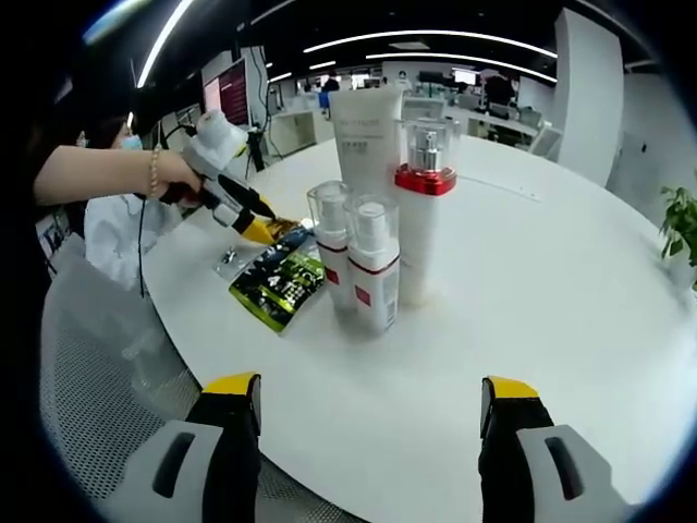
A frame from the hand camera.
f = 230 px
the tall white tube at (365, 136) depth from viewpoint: 147 mm
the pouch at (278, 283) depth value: 250 mm
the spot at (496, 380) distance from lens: 87 mm
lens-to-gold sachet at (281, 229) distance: 331 mm
